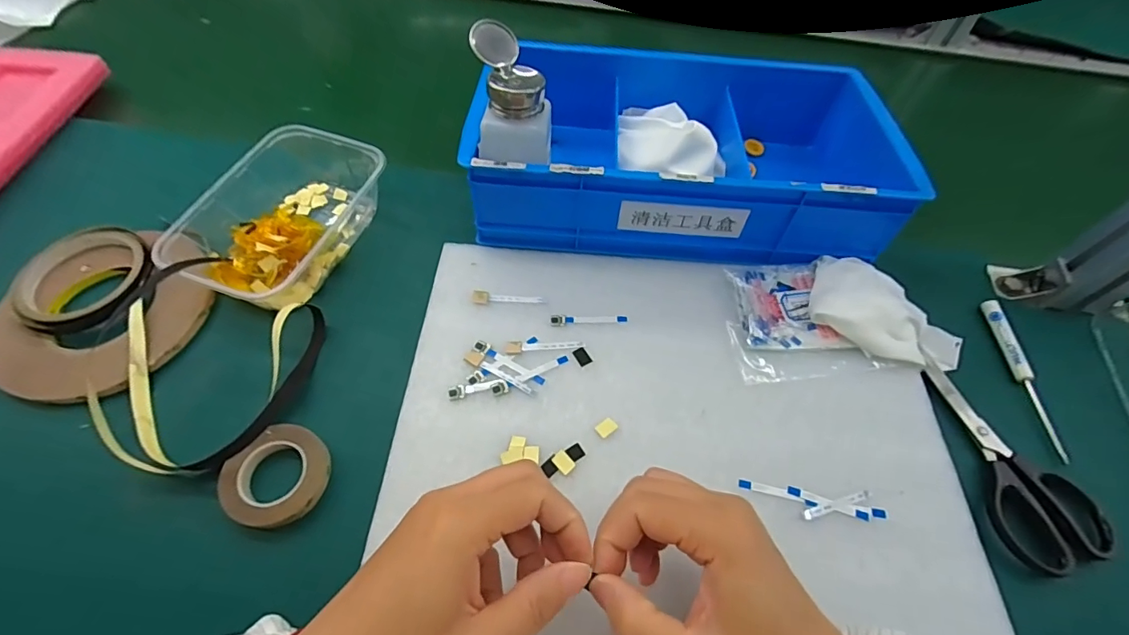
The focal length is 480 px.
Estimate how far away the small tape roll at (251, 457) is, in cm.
31.3
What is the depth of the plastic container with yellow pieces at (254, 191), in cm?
40.5
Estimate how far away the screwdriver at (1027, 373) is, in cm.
37.0
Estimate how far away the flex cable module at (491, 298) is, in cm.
38.6
